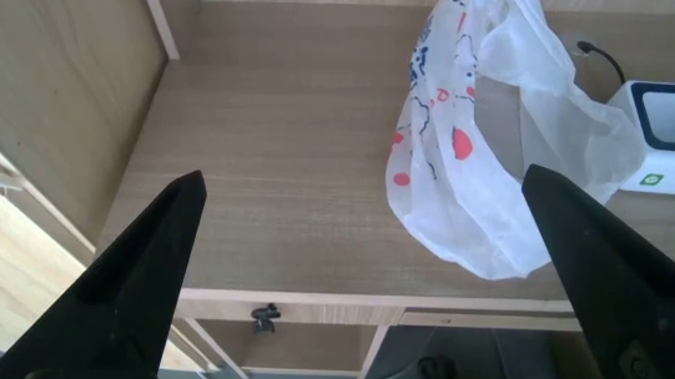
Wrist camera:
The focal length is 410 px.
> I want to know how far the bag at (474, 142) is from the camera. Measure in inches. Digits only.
12.6
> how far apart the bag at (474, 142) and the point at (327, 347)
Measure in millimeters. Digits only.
678
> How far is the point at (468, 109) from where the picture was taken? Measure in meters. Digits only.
0.335
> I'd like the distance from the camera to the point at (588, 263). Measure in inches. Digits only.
3.7
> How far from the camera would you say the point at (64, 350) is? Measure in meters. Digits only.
0.067
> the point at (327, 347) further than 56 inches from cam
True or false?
false
